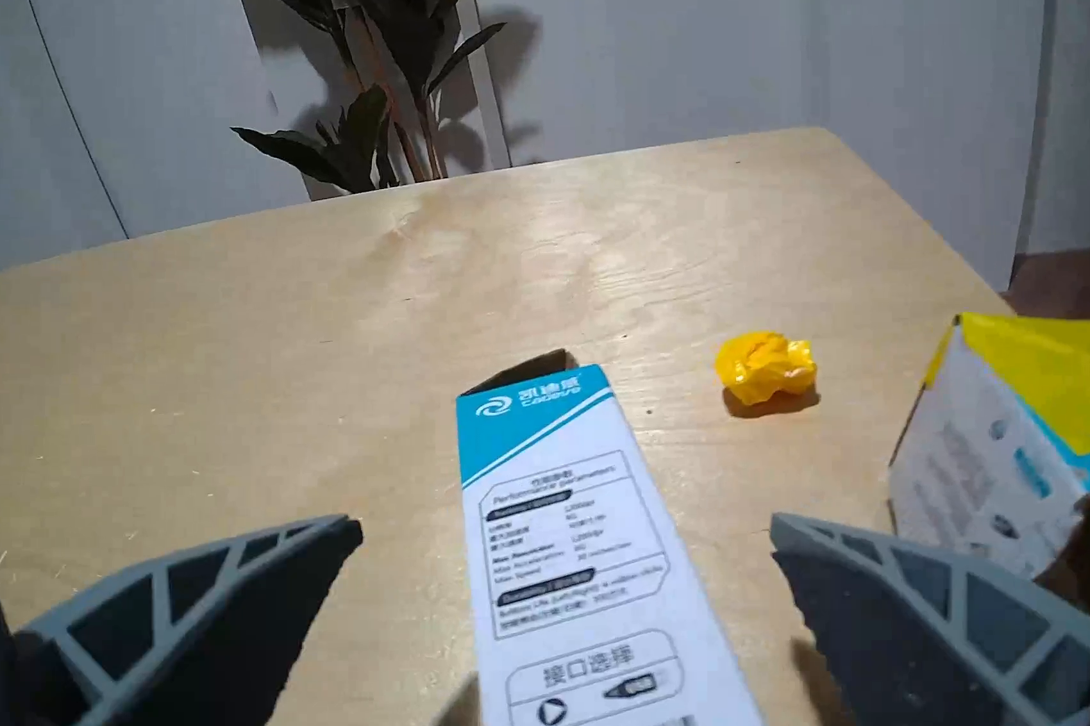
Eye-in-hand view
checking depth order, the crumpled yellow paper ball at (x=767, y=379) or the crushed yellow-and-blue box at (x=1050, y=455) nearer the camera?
The closer one is the crushed yellow-and-blue box.

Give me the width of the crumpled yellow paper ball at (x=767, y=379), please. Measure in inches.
roughly 1.3 in

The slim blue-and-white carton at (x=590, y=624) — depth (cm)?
11.3 cm or so.

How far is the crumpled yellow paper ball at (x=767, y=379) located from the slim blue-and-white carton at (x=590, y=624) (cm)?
Looks like 12.3 cm.

